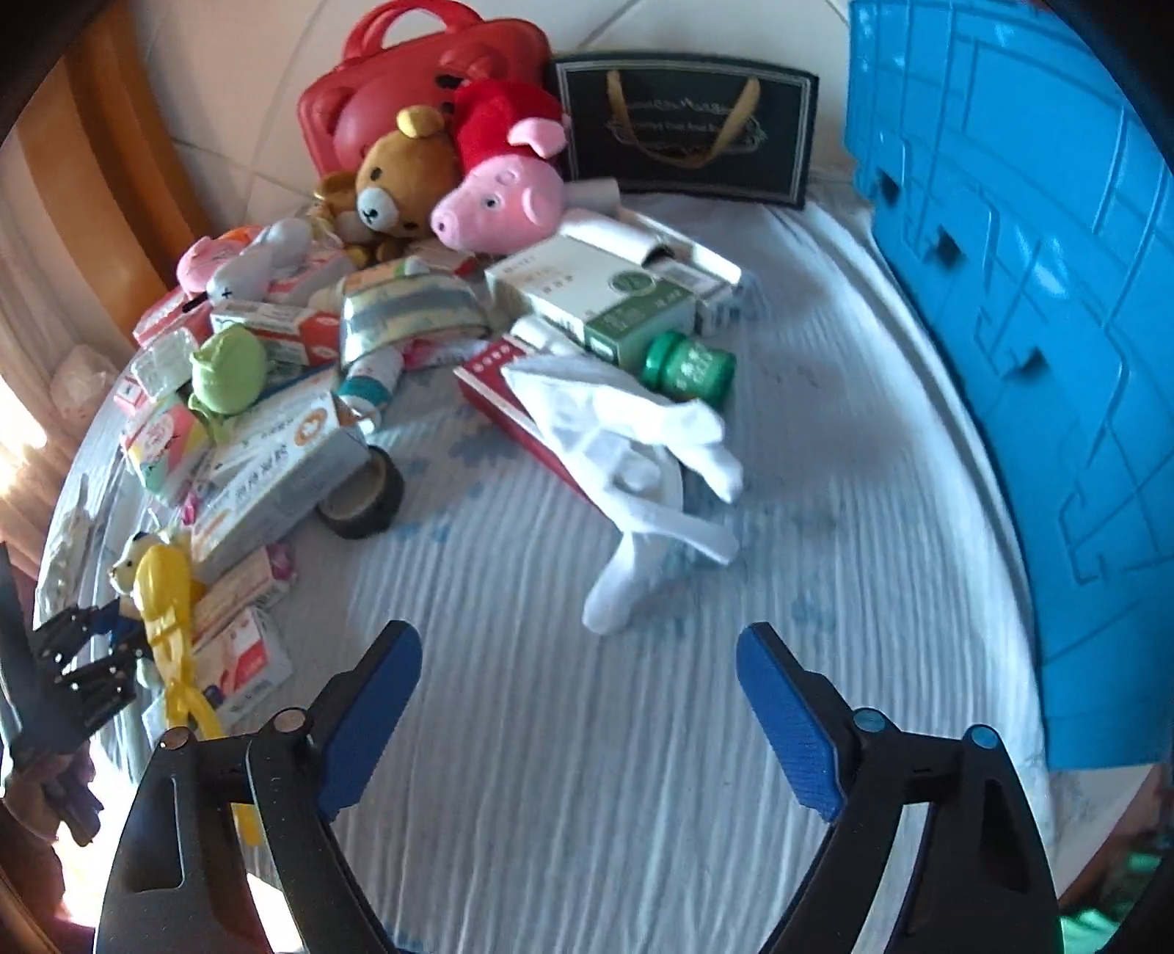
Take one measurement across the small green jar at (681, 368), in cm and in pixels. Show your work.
Real span ≈ 4.8 cm
Edge pixels: (647, 354), (730, 388)
Span in pixels = √((730 - 647)² + (388 - 354)²) = 90 px
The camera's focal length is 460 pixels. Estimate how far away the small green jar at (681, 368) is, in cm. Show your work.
Distance = focal length × real span / span in pixels = 460 × 4.8 / 90 = 24.5 cm
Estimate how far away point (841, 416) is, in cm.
24.5
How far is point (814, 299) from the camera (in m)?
0.305
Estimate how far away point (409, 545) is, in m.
0.234
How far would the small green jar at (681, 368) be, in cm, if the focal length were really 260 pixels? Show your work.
Distance = focal length × real span / span in pixels = 260 × 4.8 / 90 = 13.9 cm
